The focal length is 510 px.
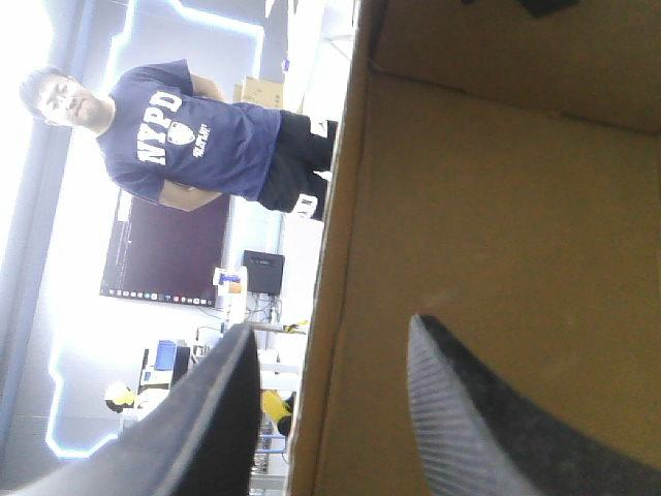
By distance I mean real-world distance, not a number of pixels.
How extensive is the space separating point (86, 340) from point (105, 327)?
0.235m

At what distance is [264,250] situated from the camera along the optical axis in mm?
6211

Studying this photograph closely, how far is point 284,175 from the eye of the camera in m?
2.016

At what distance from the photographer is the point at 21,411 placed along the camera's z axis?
5386 millimetres

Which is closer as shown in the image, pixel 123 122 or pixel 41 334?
pixel 123 122

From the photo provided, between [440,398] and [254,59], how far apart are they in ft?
20.182

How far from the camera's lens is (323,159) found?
6.960 feet

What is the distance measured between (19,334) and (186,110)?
4.538 meters

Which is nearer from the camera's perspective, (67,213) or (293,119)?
(293,119)

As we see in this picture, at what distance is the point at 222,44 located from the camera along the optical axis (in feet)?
19.023

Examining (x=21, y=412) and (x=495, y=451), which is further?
(x=21, y=412)

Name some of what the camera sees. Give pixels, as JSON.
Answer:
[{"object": "box wall", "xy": [516, 186]}]

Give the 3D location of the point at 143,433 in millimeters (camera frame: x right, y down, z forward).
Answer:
(-26, 30, 74)

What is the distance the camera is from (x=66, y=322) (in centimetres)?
555.3

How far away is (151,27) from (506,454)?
20.533 feet

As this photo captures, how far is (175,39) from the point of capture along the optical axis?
223.14 inches

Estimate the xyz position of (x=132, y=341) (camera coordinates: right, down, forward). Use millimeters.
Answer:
(-2145, 1322, 5704)

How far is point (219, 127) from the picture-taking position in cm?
195.1
